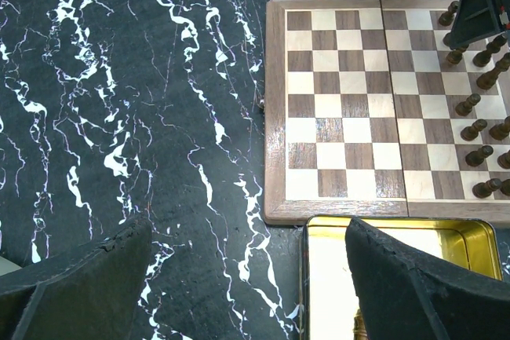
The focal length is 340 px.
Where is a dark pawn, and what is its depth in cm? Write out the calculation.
Location: (484, 188)
Endpoints: (473, 193), (501, 183)
Apparent size = sqrt((501 - 473)^2 + (193 - 183)^2) = 30 px
Actual size: about 2.7 cm
Depth = focal length * actual size / apparent size = 340 * 2.7 / 30 = 30.6 cm
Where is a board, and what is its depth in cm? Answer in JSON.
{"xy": [368, 149], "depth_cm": 35.9}
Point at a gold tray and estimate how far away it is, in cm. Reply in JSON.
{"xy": [456, 239], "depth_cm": 34.1}
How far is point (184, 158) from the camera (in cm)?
39.2
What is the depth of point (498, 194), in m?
0.34
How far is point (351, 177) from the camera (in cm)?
35.0
